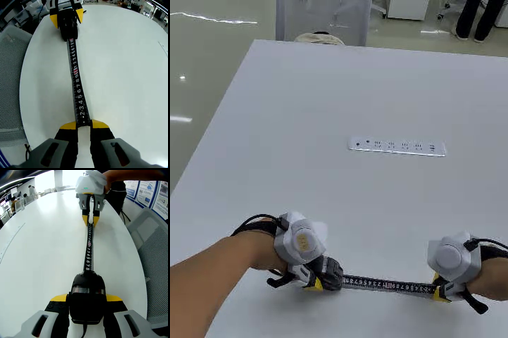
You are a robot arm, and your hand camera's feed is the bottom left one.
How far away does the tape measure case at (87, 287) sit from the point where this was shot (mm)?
roughly 76 mm
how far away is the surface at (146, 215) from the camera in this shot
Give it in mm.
roughly 207 mm
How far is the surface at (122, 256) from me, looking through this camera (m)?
roughly 0.203 m
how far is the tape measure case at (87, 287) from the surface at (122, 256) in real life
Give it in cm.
roughly 17.1 cm
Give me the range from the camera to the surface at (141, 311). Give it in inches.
roughly 4.1 in
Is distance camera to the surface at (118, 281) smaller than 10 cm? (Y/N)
N
